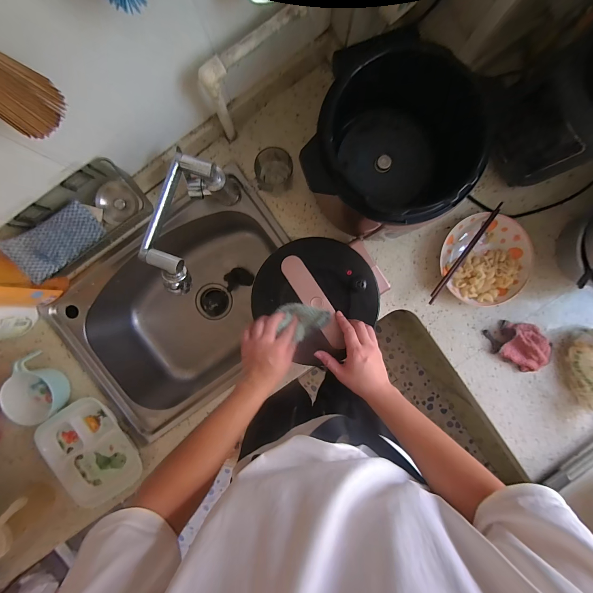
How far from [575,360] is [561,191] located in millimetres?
369

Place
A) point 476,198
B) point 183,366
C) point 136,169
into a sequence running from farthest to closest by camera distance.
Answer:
point 183,366 → point 476,198 → point 136,169

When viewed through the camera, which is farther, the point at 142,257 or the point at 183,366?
the point at 183,366

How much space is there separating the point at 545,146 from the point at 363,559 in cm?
66.8

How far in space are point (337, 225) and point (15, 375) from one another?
75.8 cm

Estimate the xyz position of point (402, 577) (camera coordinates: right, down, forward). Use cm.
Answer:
(8.5, 22.5, 22.4)

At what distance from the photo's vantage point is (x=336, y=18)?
51.9 centimetres

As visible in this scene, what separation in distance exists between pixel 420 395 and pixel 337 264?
1130 mm

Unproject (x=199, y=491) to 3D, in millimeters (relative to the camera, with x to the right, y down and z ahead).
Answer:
(-132, 264, 380)

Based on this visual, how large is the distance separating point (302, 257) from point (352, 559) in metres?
0.449

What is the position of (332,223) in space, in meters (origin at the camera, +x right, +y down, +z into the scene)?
(0.081, -0.164, 0.627)

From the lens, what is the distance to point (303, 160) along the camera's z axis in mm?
445

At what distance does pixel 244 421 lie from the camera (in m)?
0.465

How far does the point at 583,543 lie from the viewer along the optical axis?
265 mm

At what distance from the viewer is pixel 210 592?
229 millimetres

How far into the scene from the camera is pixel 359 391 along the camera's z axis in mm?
496

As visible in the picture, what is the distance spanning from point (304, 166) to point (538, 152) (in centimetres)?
43.1

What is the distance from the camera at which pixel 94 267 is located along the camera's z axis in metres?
0.641

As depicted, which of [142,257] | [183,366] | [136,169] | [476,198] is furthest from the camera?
[183,366]

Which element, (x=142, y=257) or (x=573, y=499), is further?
(x=573, y=499)

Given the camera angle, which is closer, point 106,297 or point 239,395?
point 239,395

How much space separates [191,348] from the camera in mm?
820

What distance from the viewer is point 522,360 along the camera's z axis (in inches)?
24.34
